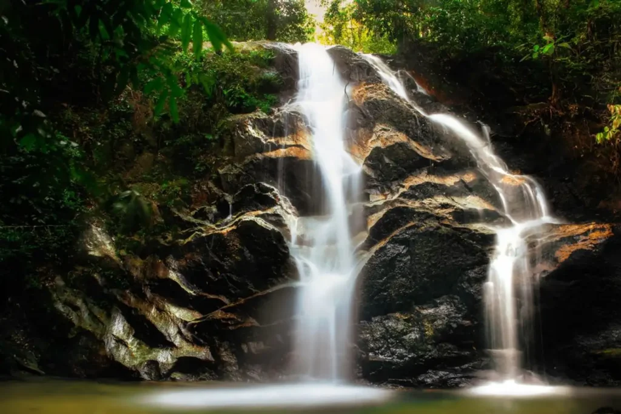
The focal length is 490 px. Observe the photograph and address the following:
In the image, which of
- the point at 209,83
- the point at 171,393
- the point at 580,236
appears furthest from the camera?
the point at 580,236

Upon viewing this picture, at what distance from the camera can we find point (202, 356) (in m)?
8.07

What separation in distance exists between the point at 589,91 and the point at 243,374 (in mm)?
9534

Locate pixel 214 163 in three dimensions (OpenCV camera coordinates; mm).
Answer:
(-2011, -901, 10305)

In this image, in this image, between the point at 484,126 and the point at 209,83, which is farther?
the point at 484,126

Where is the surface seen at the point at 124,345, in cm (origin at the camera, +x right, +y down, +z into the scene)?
(-306, 227, 809)

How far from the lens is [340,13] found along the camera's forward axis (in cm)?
1856

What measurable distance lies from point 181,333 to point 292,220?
283cm

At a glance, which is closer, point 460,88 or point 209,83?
point 209,83

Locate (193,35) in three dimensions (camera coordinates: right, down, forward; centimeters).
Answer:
(-42, -62, 177)

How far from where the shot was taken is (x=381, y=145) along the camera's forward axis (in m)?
10.0

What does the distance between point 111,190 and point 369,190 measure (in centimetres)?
787

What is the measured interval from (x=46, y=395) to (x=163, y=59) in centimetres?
569

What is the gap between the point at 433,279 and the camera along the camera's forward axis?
8078 millimetres

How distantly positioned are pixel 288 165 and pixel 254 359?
3.83 metres

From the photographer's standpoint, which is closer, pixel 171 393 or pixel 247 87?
pixel 171 393

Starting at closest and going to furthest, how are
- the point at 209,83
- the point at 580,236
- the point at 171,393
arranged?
the point at 209,83 → the point at 171,393 → the point at 580,236

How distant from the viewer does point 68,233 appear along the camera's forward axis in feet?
28.8

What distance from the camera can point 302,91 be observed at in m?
12.3

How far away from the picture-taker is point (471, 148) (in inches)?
417

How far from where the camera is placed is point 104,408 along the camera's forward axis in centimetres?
541

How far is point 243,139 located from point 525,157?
6.15 meters

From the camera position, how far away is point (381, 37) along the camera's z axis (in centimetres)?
1734
